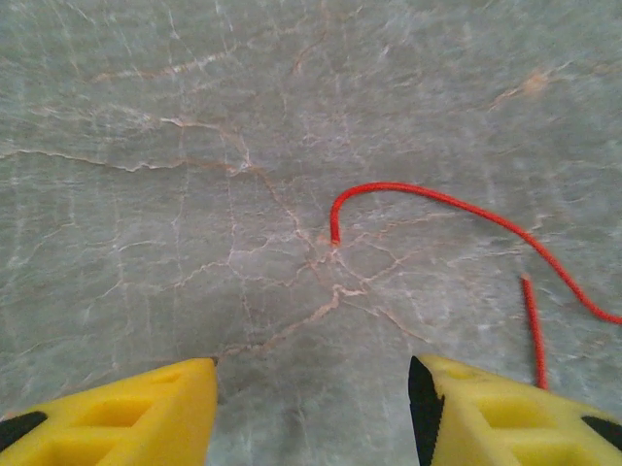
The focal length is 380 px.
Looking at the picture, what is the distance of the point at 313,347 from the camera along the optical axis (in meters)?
0.15

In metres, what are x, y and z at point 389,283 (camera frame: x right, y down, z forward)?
(0.035, 0.021, 0.163)

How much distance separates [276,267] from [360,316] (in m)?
0.04

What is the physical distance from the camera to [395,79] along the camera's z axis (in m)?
0.18

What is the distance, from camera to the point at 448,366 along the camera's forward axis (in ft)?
0.27

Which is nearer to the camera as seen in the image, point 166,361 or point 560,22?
point 166,361

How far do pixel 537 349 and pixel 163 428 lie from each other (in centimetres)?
16.2

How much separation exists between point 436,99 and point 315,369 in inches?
5.43

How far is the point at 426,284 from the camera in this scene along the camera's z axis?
0.17 m

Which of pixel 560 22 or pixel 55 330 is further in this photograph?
pixel 560 22

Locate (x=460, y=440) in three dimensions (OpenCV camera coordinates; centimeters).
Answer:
(2.5, 3.4, 6.2)

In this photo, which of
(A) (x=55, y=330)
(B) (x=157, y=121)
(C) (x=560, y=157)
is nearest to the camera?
(A) (x=55, y=330)

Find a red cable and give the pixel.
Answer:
(389, 185)

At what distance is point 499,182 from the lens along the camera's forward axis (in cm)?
18.2

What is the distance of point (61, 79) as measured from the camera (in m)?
0.16

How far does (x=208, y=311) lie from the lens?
0.15 meters

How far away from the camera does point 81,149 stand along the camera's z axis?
154 mm

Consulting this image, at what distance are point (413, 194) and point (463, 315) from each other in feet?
0.19
